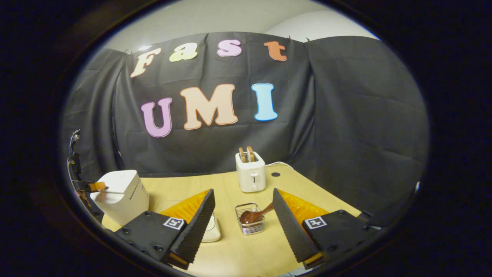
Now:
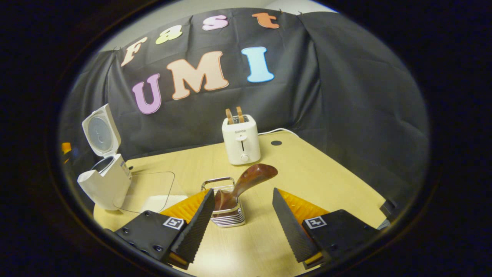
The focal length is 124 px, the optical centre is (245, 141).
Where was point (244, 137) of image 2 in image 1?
[256, 174]
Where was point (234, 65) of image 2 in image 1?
[244, 101]
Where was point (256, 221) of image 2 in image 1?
[270, 229]
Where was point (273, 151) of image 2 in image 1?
[274, 181]
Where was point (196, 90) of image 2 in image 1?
[208, 123]
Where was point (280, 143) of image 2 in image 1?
[279, 174]
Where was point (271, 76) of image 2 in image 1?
[275, 115]
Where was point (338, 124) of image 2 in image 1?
[327, 156]
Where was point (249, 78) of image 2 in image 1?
[256, 116]
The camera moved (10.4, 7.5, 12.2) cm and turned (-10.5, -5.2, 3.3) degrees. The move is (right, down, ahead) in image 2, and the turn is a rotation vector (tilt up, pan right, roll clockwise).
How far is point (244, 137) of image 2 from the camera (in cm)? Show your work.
Same point in image 1: (256, 174)
Lens distortion: too large to triangulate
Depth ≈ 39.3 cm
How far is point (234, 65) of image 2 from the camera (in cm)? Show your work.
Same point in image 1: (244, 101)
Lens distortion: too large to triangulate
Depth ≈ 62.4 cm
